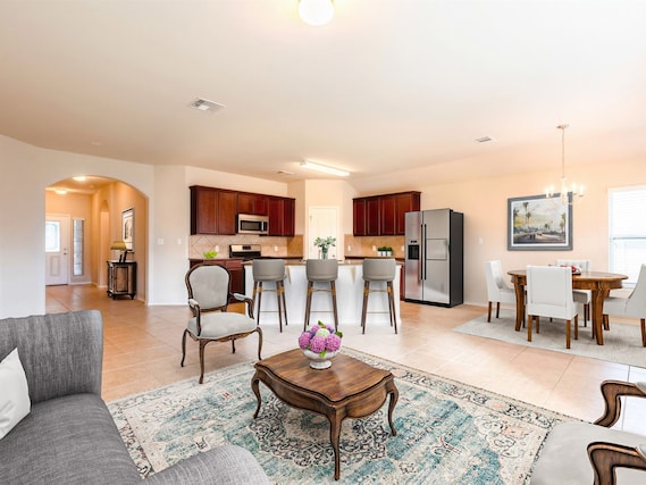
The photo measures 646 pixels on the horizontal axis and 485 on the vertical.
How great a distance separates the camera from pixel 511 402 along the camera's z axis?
235 cm

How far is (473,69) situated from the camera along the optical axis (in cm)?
282

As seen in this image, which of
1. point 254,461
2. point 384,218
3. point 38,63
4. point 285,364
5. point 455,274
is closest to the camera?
point 254,461

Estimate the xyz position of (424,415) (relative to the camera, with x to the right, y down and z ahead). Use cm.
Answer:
(70, 118, 221)

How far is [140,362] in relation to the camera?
3.32m

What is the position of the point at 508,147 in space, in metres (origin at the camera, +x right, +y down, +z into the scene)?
(2.88, -1.48, 4.94)

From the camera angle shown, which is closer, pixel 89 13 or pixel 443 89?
pixel 89 13

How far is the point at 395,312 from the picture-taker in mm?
4476

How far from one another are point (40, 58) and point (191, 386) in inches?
118

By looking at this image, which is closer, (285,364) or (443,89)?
(285,364)

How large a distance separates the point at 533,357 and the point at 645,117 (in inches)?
125

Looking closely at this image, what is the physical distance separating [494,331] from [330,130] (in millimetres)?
3522

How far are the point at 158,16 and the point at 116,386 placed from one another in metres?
2.83

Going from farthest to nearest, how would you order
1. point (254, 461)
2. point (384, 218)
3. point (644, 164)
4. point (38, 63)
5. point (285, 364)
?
1. point (384, 218)
2. point (644, 164)
3. point (38, 63)
4. point (285, 364)
5. point (254, 461)

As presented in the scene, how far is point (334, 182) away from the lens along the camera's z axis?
779 centimetres

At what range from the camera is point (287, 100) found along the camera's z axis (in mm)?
3515

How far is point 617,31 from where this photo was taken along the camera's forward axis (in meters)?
2.26

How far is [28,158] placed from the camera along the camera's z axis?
206 inches

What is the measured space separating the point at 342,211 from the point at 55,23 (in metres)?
6.01

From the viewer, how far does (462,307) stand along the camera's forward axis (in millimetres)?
6144

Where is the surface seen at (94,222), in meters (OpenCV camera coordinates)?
(-6.87, -0.62, 10.17)

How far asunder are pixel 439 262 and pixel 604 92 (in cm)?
369

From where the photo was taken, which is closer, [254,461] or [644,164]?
[254,461]
